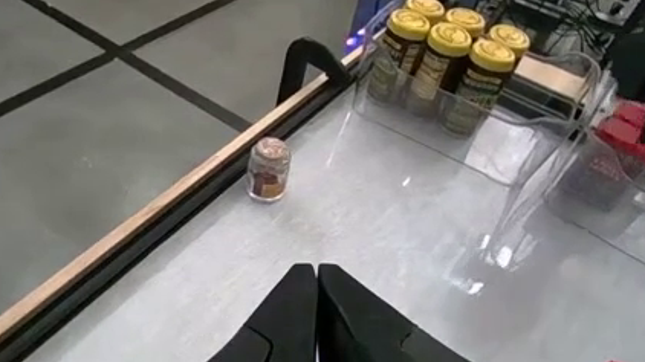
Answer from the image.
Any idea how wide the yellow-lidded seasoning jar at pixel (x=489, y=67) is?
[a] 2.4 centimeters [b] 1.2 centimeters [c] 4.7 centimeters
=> c
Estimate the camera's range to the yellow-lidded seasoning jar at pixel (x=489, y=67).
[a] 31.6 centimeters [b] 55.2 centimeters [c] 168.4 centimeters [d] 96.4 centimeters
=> b
